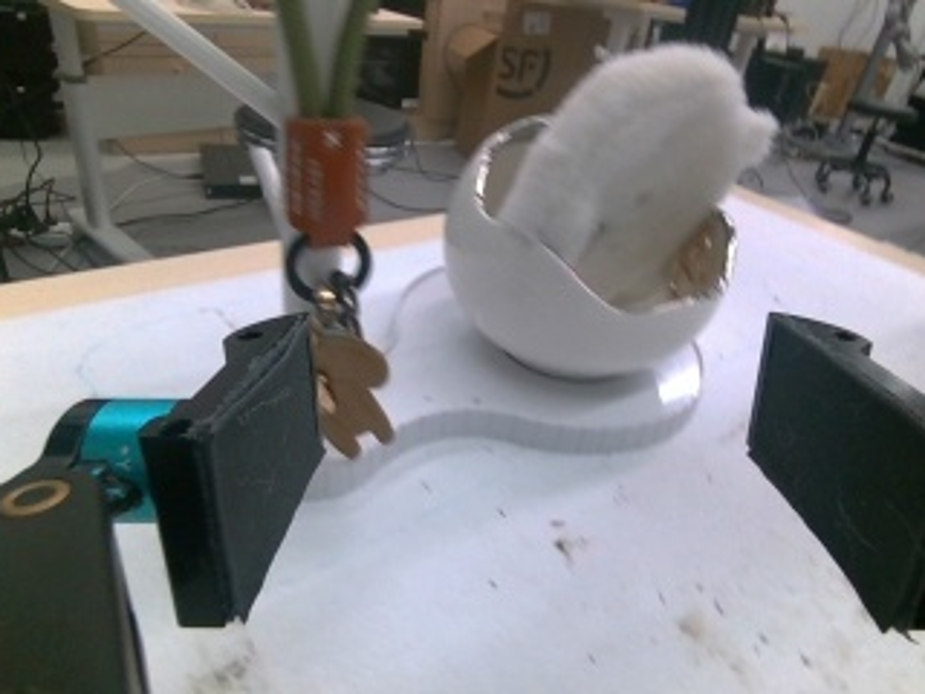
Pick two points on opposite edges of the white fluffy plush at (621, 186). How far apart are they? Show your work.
Actual size ≈ 9.4 cm
Edges: (567, 261), (717, 56)
Size in pixels = sqrt((717 - 567)^2 + (261 - 56)^2) = 254 px
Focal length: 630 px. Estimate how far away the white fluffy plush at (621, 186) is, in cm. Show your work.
Depth = focal length * actual size / size in pixels = 630 * 9.4 / 254 = 23.3 cm
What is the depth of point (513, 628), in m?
0.204
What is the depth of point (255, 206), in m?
2.030
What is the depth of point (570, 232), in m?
0.247
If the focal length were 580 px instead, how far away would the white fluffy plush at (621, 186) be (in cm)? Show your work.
Depth = focal length * actual size / size in pixels = 580 * 9.4 / 254 = 21.5 cm
